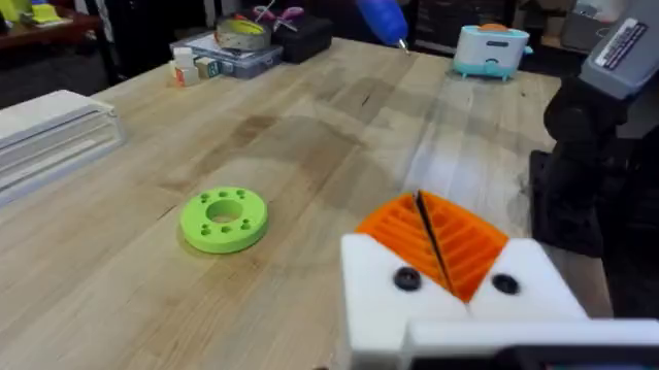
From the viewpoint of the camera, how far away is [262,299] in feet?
1.085

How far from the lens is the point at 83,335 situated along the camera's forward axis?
293mm

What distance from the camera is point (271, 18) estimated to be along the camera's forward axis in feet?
2.765

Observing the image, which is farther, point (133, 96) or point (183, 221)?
point (133, 96)

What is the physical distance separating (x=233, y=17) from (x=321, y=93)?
0.950ft

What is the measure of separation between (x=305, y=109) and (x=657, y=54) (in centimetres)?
45.0

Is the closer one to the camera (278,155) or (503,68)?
(278,155)

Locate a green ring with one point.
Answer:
(224,219)

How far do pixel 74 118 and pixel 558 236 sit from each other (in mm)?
594

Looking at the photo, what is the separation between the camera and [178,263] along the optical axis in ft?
1.170

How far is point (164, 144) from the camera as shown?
1.714ft

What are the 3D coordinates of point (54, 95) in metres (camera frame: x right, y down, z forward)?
(-0.374, -0.122, 0.508)

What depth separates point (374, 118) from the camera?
63.0 centimetres

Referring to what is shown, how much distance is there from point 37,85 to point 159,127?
2772 millimetres

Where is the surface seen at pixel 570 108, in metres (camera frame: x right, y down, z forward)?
(0.239, -0.076, 0.375)

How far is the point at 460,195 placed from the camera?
0.471m

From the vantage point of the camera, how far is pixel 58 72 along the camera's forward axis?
110.18 inches

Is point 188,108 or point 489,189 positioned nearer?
point 489,189
